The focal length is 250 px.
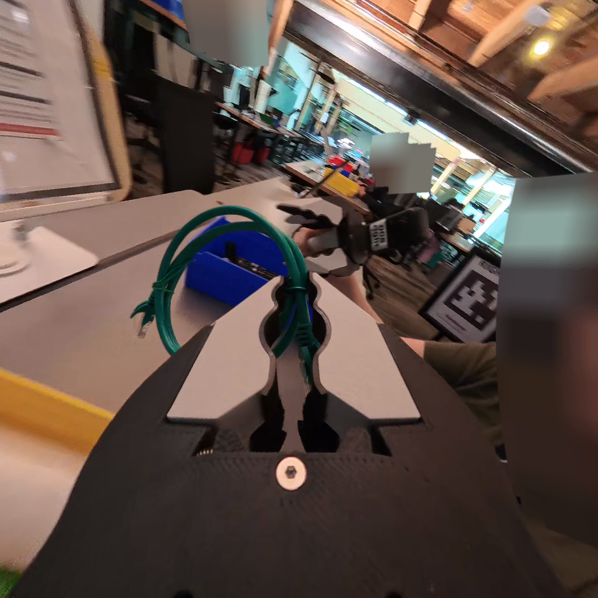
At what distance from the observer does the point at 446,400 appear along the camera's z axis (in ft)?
0.222

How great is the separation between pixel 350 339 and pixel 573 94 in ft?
23.104

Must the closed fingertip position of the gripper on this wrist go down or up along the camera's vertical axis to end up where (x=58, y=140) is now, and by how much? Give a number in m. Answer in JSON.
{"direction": "up", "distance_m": 0.194}

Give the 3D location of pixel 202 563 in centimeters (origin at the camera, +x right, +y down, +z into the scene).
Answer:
(-1.5, 4.2, 4.0)

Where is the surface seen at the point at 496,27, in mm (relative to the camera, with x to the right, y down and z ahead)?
(3002, -4113, 3806)

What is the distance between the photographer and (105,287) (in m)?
0.437

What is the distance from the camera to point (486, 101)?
4.663 metres

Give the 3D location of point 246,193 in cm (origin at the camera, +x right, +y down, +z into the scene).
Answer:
(-27.1, -54.6, 129.4)

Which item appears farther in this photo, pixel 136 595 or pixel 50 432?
pixel 50 432

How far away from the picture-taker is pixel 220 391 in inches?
2.79

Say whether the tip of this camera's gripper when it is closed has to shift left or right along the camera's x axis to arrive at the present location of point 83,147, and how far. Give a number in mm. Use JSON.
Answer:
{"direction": "left", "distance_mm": 308}

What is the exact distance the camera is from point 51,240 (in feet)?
1.495

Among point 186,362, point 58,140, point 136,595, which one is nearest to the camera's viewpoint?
point 136,595

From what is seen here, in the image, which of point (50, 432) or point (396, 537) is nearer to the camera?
point (396, 537)

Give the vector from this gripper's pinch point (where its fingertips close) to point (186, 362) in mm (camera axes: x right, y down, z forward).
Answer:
(-35, 35, -73)

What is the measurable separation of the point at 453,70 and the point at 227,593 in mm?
6980

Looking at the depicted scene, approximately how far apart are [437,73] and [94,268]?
643.9 centimetres

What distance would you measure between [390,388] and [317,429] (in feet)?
1.054

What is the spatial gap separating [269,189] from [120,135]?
1.210m

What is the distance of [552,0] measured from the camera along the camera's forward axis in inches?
100.75

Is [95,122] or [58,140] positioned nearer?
[58,140]

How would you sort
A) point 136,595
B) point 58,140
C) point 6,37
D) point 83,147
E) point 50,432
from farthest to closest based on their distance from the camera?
point 83,147 → point 58,140 → point 6,37 → point 50,432 → point 136,595

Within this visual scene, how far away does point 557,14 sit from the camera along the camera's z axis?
3.144 metres

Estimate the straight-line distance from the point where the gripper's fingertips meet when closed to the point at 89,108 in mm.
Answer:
446

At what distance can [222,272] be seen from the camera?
494 mm

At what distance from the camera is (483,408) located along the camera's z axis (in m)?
0.423

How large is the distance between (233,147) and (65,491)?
4717 mm
